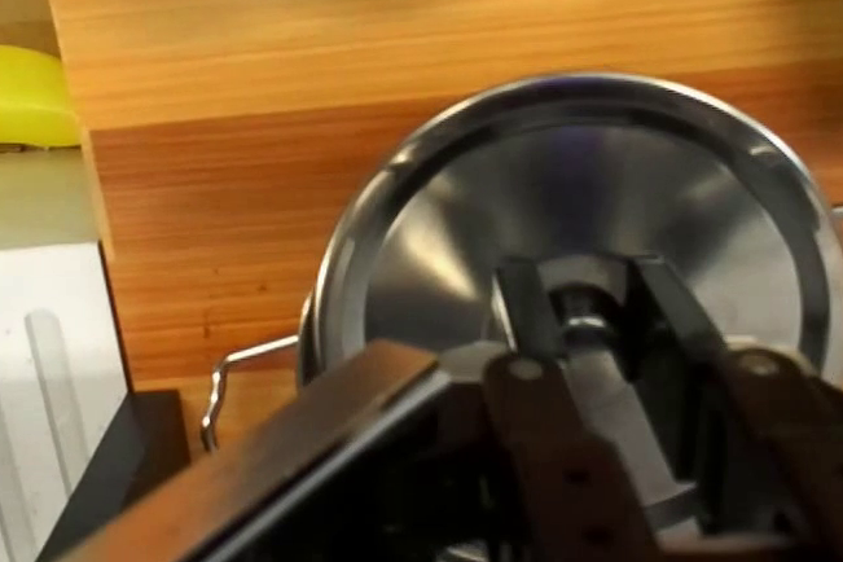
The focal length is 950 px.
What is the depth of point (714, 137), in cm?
16.8
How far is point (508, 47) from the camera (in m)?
0.197
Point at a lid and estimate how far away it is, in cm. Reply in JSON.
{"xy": [573, 170], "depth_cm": 17.2}
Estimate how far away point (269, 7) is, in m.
0.195
